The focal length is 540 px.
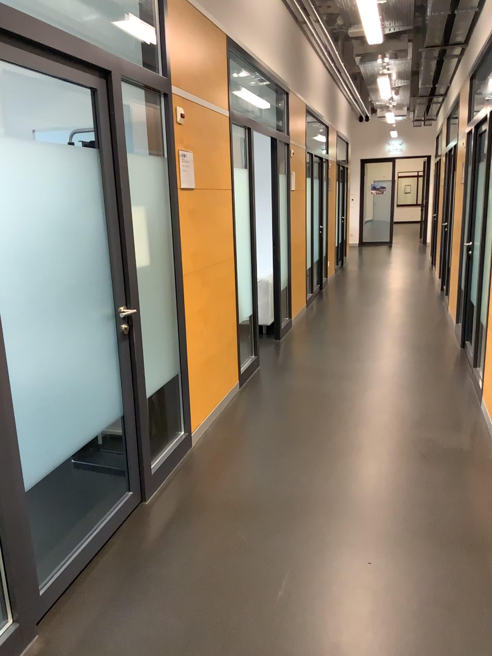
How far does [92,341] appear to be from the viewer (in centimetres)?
238

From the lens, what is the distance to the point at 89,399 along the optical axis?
2371mm

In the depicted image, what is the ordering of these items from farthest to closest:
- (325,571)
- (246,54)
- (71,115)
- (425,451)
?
(246,54), (71,115), (425,451), (325,571)

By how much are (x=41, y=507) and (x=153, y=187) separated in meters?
1.76

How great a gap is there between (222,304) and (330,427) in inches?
45.3

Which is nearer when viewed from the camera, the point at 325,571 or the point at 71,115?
the point at 325,571

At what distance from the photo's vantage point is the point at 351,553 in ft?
7.68

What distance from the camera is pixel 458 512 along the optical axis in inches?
103

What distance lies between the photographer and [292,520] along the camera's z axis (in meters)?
2.60

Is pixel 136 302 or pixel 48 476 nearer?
pixel 136 302

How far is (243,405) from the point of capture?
13.3 feet

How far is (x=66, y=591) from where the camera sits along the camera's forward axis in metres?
2.18

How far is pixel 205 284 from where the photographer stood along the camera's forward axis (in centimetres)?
365

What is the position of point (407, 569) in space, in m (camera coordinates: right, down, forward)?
(0.67, 1.02, 2.24)

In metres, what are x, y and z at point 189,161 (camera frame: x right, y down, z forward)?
(-0.34, -0.97, 3.33)

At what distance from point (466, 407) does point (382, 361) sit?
112cm

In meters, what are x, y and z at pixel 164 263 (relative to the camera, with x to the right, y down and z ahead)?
(-0.45, -0.31, 3.01)

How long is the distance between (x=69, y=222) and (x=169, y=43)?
1374 millimetres

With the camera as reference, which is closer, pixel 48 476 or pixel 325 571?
pixel 325 571

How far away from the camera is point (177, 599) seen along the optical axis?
2.11 meters

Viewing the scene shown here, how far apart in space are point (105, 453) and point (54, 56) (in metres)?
2.10

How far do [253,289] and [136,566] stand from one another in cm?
288

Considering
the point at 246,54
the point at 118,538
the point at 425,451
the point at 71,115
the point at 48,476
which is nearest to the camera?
the point at 118,538
